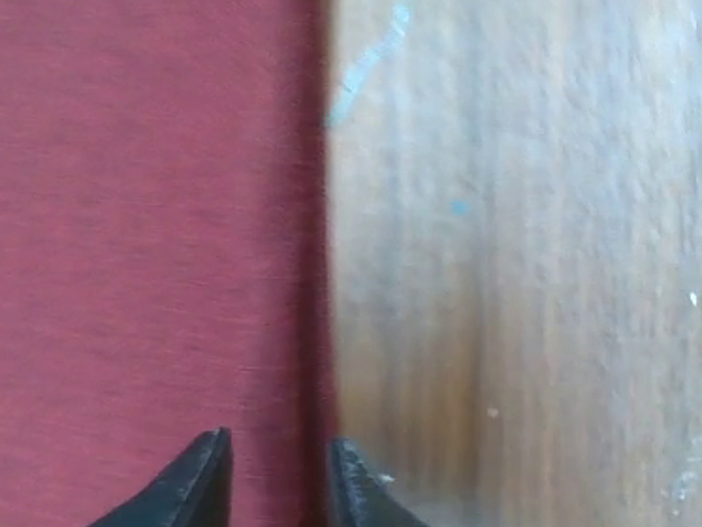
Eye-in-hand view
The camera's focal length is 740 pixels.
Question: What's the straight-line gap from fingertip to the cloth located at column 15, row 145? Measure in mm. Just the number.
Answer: 112

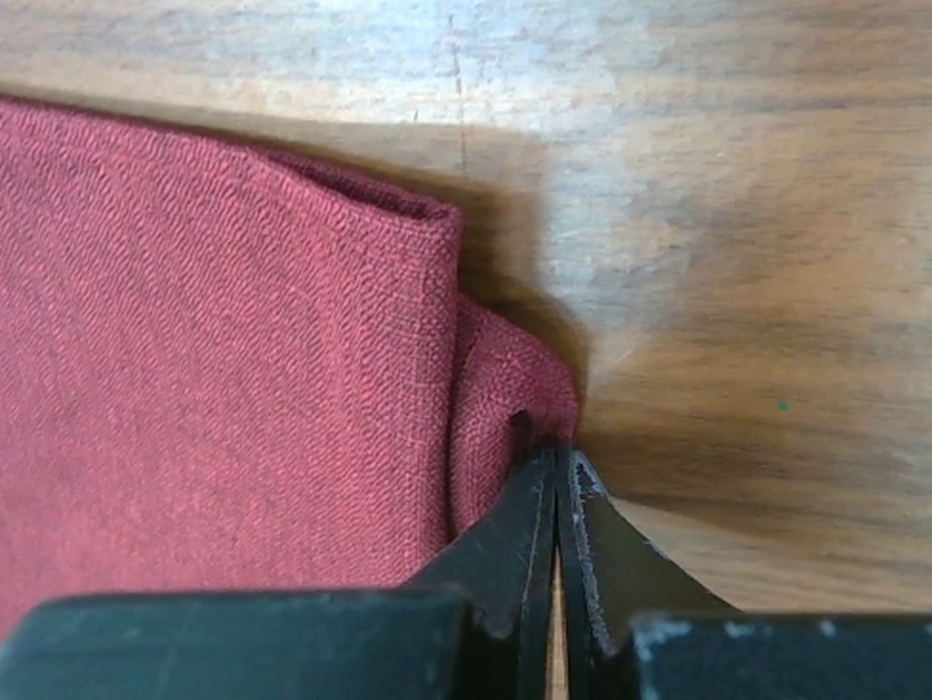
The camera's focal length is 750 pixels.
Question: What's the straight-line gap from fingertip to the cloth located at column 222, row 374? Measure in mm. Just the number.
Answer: 80

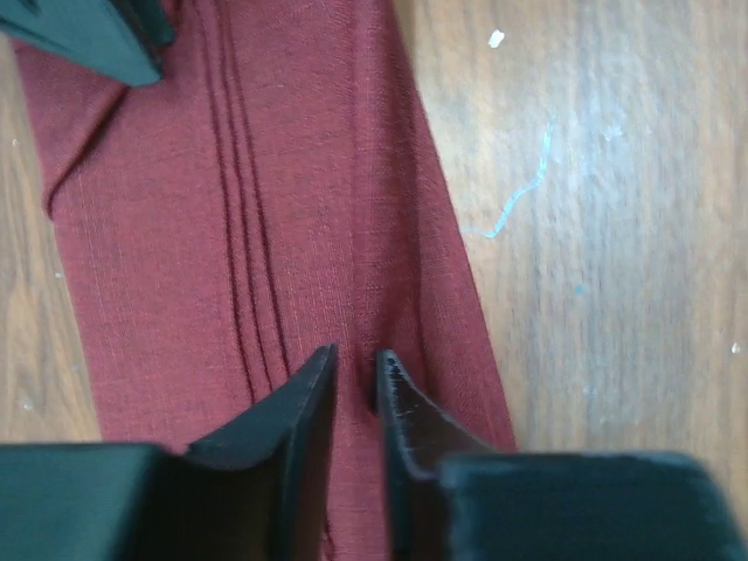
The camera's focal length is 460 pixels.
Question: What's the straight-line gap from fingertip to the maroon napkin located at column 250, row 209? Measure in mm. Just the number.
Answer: 75

